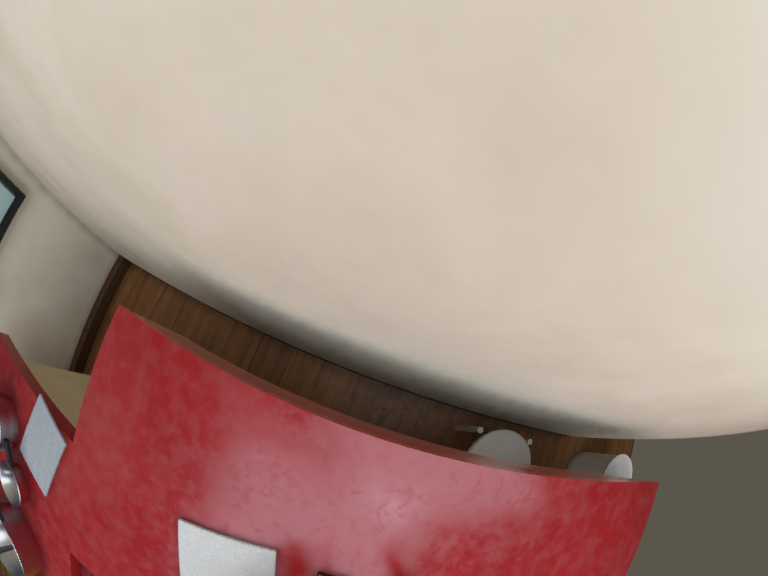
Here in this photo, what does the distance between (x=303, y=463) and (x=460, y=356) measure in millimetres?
353

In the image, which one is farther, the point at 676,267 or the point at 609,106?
the point at 676,267

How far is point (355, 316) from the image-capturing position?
0.469 metres

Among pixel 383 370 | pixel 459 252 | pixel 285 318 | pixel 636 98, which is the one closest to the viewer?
pixel 636 98

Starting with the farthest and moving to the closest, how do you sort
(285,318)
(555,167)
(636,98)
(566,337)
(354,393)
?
(354,393) → (285,318) → (566,337) → (555,167) → (636,98)

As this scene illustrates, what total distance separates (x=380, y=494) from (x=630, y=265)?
1.806 feet

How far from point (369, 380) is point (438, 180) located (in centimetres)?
138.8

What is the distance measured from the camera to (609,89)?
0.071 meters

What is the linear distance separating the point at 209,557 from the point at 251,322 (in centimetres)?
94.7

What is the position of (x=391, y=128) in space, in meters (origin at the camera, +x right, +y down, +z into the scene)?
(0.004, -0.081, 0.134)

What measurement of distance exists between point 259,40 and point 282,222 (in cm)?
18.0

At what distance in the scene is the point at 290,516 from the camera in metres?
0.427

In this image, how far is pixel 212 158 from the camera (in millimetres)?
202

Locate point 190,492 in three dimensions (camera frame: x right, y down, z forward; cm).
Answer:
(-39.3, 41.5, 40.4)

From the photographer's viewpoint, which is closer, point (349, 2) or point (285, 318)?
point (349, 2)

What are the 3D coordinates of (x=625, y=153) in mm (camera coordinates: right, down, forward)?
(107, -60, 90)

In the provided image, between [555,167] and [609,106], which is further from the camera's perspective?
[555,167]

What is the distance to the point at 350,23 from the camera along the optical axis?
3.38 inches

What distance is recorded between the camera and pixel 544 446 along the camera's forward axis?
141.2cm

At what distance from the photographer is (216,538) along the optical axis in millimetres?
368

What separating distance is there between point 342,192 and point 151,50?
0.583ft

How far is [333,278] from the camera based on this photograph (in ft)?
1.152

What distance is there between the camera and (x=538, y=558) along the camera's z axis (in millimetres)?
429
